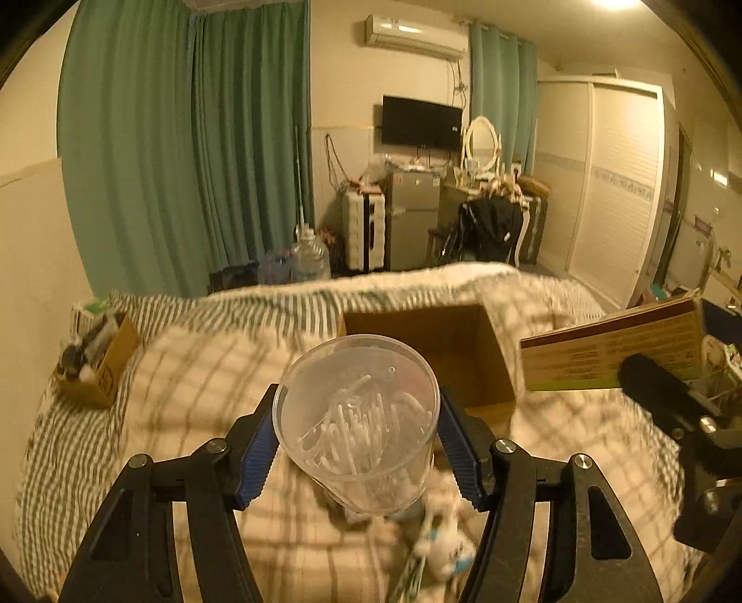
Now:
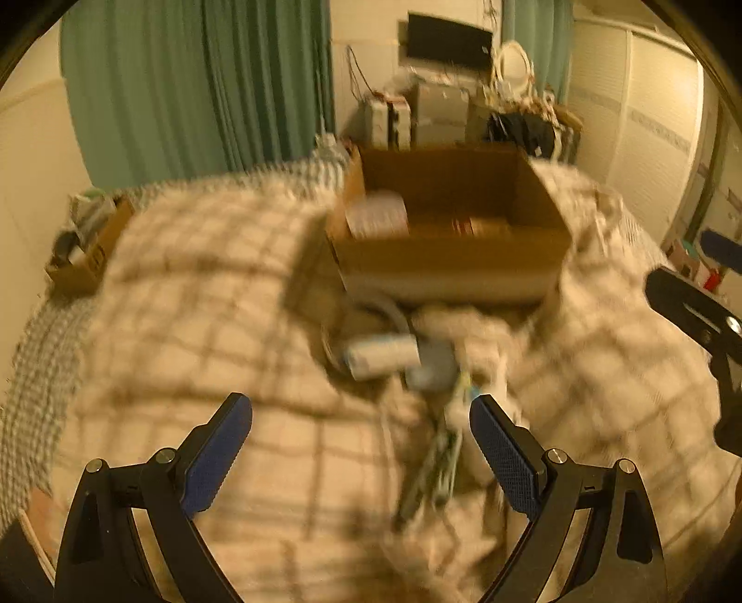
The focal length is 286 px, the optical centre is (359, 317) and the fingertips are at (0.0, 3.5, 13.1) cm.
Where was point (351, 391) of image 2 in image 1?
[348, 528]
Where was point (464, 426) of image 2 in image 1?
[426, 553]
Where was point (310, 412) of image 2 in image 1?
[323, 547]
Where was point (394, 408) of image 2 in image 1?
[379, 535]
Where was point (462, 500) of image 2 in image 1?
[428, 590]
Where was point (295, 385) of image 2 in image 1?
[312, 531]
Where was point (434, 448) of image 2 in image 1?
[406, 564]
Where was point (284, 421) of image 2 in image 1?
[307, 554]
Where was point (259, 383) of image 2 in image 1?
[288, 532]
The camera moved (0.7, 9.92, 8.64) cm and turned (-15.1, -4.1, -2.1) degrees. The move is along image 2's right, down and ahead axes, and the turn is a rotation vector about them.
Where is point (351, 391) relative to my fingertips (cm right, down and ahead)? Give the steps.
In image 1: (348, 528)
Lens distortion: too large to triangulate
Depth by eye ≈ 22.3 cm
Right of the camera ≈ -0.7 cm
Down from the camera ≈ 5.9 cm
Offset = (right, down, depth) − fingertips = (-0.7, 5.9, 22.3) − (0.0, 3.5, 13.1) = (-0.7, 2.4, 9.2) cm
Would the fingertips close on that exact spot? no
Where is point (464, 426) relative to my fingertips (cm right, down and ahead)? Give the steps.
In image 1: (426, 553)
Lens distortion: too large to triangulate
Depth by eye ≈ 15.6 cm
Right of the camera ≈ 6.3 cm
Down from the camera ≈ 6.6 cm
Offset = (right, down, depth) − fingertips = (6.3, 6.6, 15.6) − (0.0, 3.5, 13.1) = (6.3, 3.1, 2.5) cm
Would the fingertips close on that exact spot? no
